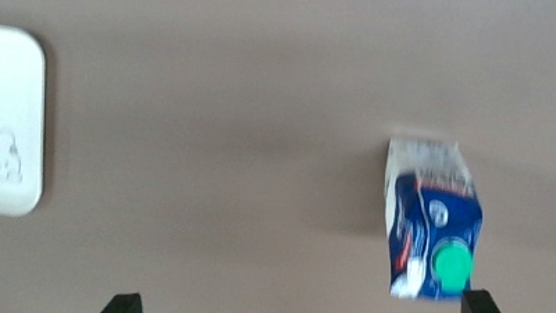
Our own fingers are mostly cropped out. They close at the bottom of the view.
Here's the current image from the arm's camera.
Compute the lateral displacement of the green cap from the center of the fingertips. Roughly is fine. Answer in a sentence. The side-to-side move that centers the gripper on the green cap is 102 millimetres to the right.
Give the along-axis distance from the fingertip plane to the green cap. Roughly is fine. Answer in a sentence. Moving straight along its axis, the tool tip reaches the level of the green cap after 241 millimetres.
